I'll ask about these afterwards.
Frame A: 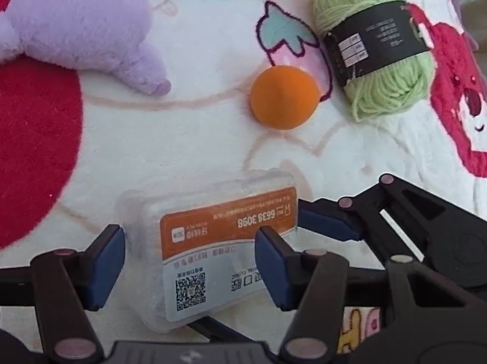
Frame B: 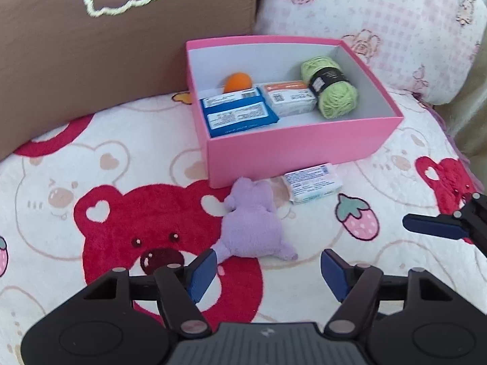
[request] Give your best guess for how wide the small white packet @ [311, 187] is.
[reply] approx. 4.5 centimetres
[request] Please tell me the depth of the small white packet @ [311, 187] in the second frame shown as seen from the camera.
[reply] approx. 34.3 centimetres
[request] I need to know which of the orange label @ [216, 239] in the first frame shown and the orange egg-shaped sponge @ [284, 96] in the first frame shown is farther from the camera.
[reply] the orange egg-shaped sponge
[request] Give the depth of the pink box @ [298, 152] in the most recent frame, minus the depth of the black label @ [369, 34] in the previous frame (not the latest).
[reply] 7.2 centimetres
